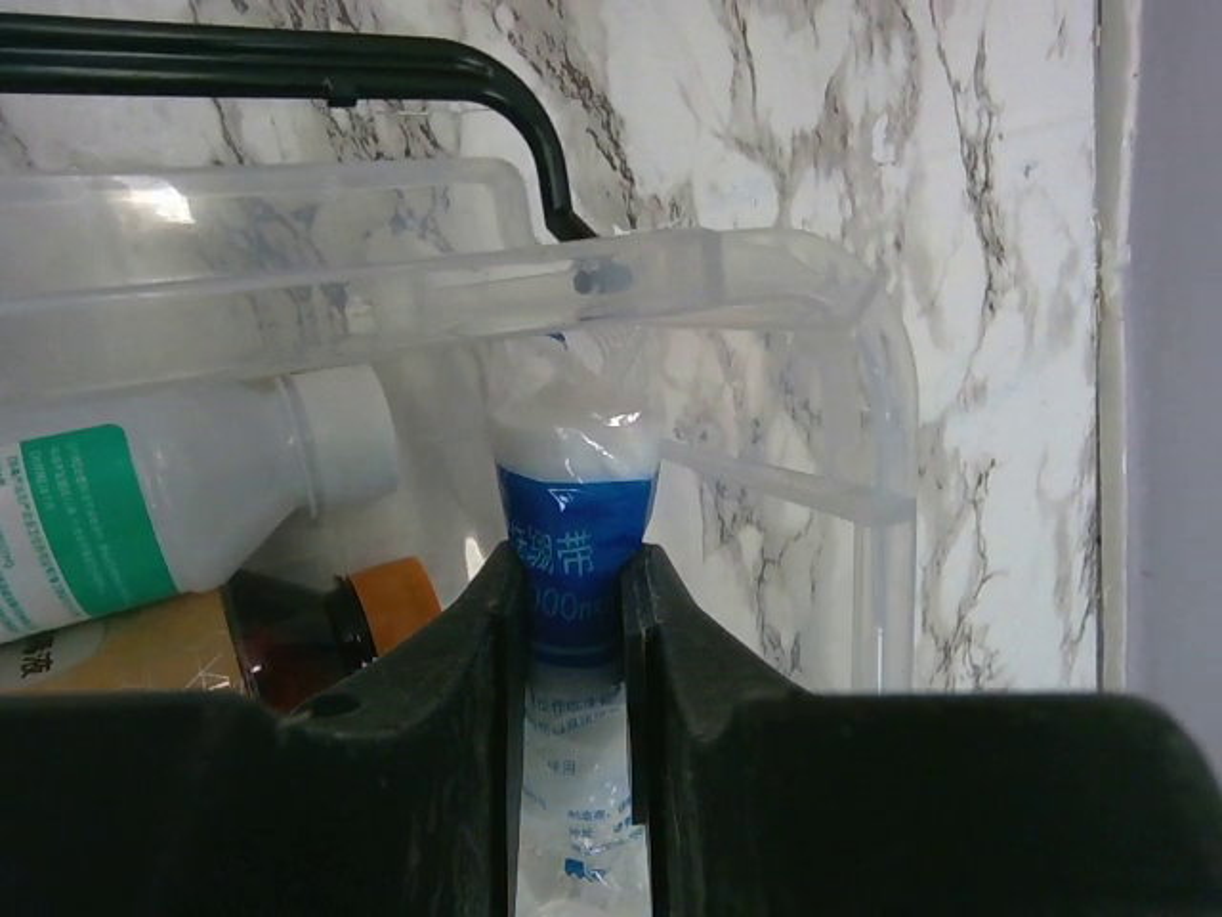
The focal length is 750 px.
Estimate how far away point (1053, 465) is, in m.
0.342
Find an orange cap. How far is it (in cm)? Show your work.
Location: (396, 593)
Edges: (365, 615), (434, 589)
Apparent span = sqrt((434 - 365)^2 + (615 - 589)^2) = 74 px
Physical span ≈ 1.7 cm
Depth = focal length * physical span / apparent span = 750 * 1.7 / 74 = 17.2 cm
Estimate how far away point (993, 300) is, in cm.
29.8
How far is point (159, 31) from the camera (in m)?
0.086
